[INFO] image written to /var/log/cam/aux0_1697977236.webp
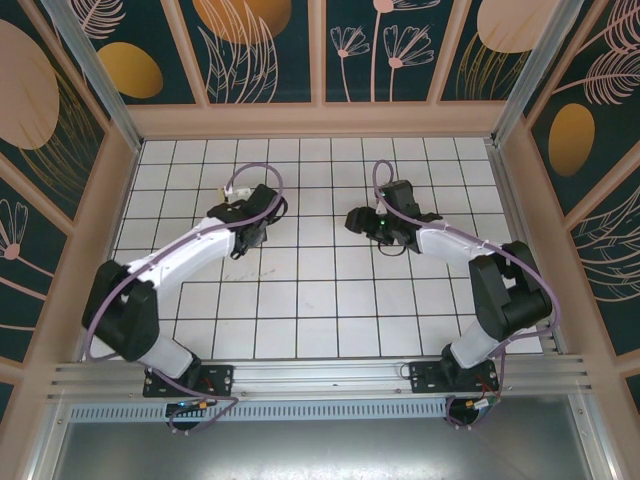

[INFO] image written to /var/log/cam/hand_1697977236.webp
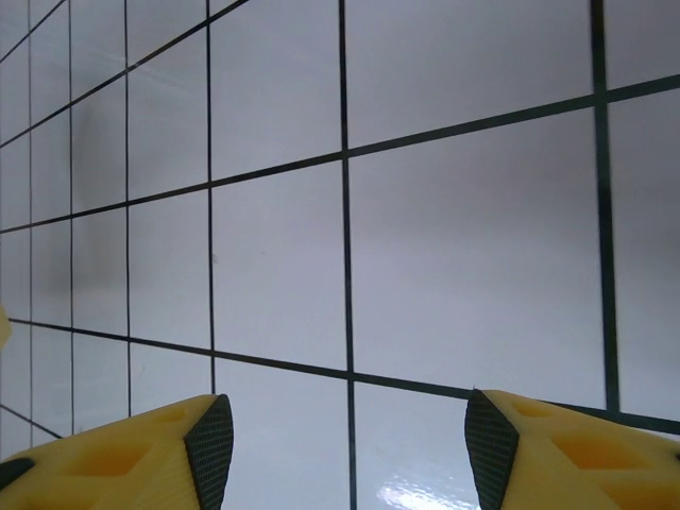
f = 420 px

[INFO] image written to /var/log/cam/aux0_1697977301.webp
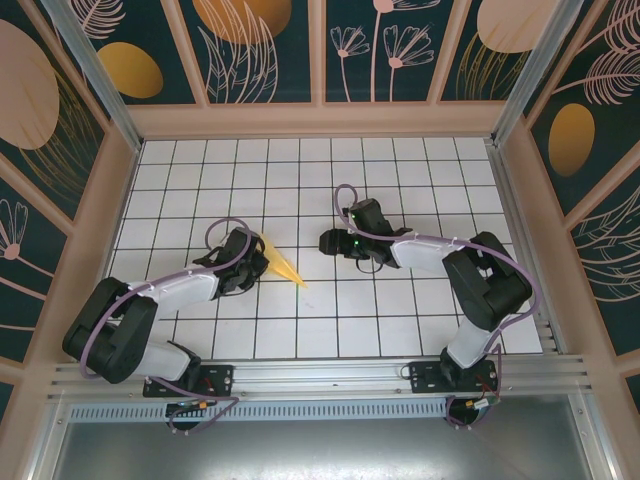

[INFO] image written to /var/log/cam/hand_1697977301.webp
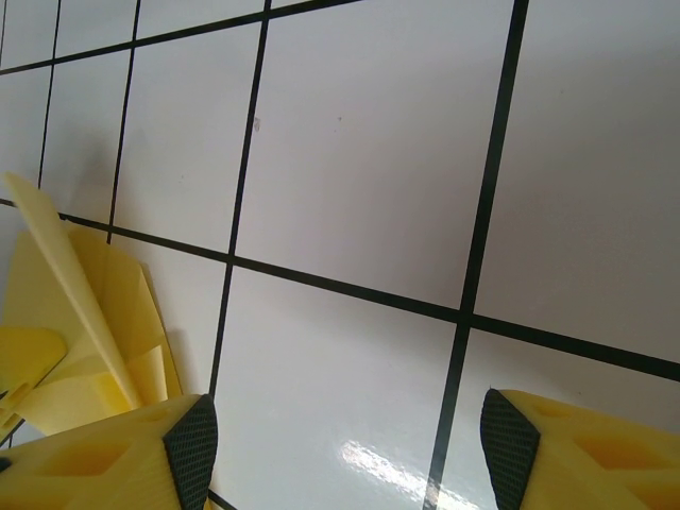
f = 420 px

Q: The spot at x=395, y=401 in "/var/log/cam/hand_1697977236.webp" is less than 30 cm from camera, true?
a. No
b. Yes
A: b. Yes
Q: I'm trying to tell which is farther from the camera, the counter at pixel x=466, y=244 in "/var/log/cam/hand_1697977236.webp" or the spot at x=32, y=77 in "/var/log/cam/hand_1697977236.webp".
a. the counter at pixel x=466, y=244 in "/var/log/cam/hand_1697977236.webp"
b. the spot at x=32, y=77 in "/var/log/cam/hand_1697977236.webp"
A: b. the spot at x=32, y=77 in "/var/log/cam/hand_1697977236.webp"
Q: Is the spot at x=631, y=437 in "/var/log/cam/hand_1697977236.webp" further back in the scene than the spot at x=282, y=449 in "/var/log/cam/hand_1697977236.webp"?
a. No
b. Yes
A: a. No
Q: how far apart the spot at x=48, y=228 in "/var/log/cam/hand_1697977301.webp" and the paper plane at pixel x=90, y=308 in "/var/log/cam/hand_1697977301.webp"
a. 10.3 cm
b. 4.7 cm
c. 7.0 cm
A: b. 4.7 cm
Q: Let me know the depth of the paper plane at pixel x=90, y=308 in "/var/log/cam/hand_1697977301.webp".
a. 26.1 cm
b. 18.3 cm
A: b. 18.3 cm
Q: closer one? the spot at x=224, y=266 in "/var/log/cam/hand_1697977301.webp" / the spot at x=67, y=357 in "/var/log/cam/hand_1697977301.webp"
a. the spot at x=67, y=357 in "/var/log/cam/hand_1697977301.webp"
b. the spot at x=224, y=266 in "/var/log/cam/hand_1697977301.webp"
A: b. the spot at x=224, y=266 in "/var/log/cam/hand_1697977301.webp"
